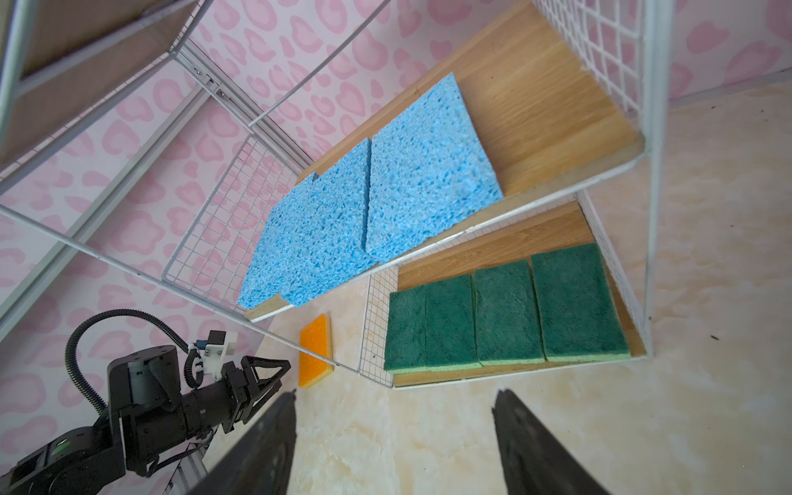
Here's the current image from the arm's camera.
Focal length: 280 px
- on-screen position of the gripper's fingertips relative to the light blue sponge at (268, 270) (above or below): below
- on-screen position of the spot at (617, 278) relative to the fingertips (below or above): above
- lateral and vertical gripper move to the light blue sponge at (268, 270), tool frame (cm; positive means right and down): [-10.2, 3.2]
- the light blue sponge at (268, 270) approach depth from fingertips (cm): 13.8
